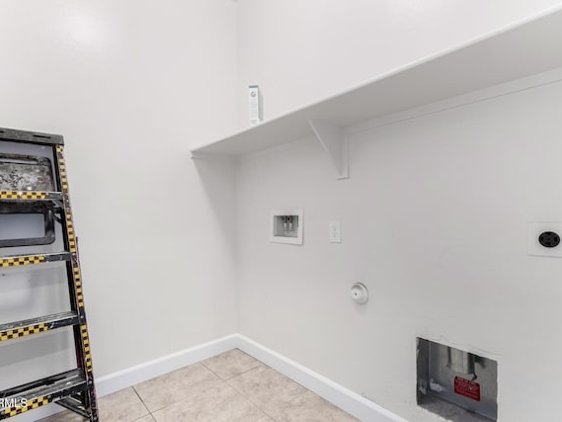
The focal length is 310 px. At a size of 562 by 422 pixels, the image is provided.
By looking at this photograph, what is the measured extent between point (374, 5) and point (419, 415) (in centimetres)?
189

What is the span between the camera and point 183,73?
2110mm

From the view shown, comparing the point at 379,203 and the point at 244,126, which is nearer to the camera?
the point at 379,203

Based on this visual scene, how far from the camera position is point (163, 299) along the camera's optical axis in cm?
198

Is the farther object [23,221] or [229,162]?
[229,162]

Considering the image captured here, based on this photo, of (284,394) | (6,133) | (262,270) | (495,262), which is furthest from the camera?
(262,270)

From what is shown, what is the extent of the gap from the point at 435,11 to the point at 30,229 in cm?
213

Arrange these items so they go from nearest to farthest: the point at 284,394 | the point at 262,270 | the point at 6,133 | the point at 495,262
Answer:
the point at 495,262
the point at 6,133
the point at 284,394
the point at 262,270

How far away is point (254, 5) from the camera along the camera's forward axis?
7.39ft

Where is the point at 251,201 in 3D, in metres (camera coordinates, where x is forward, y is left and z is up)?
(2.23, 0.22, 0.07)

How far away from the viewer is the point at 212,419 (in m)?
1.53

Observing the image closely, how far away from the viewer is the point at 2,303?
1.44 m

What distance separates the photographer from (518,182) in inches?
42.3

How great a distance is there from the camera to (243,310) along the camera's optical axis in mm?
2310

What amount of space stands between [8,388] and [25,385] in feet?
0.41

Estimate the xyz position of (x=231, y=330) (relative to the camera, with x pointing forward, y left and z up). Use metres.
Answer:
(2.32, 0.38, -0.91)

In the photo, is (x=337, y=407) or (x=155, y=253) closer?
(x=337, y=407)

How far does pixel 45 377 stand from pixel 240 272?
126 centimetres

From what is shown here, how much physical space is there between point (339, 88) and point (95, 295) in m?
1.80

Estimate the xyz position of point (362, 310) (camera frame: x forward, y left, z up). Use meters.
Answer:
(1.52, -0.40, -0.49)

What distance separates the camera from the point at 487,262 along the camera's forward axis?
114 cm

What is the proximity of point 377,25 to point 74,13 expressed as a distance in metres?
1.63

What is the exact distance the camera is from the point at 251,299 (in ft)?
7.35
